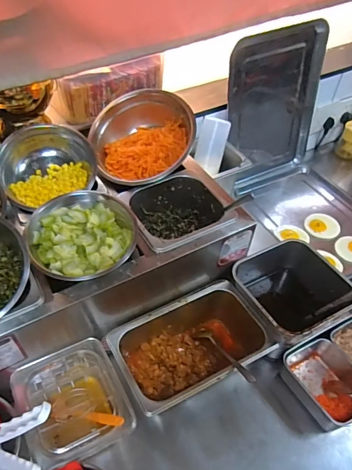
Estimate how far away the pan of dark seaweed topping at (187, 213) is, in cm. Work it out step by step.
Edge pixels: (140, 231), (215, 195)
Real span ≈ 15.6 cm
Span in the image = √((215 - 140)² + (231 - 195)²) = 83 px
Focal length ≈ 370 px
Distance from the camera = focal length · real span / span in the image = 370 · 15.6 / 83 = 69.5 cm
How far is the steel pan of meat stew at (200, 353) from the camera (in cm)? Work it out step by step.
Edge pixels: (124, 378), (253, 313)
Real span ≈ 26.2 cm
Span in the image = √((253 - 124)² + (378 - 313)²) = 144 px
Distance from the camera = focal length · real span / span in the image = 370 · 26.2 / 144 = 67.3 cm
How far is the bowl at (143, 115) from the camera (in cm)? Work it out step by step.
Edge pixels: (87, 136), (195, 136)
Real span ≈ 21.6 cm
Span in the image = 195 - 87 = 108 px
Distance from the camera = focal length · real span / span in the image = 370 · 21.6 / 108 = 74.0 cm
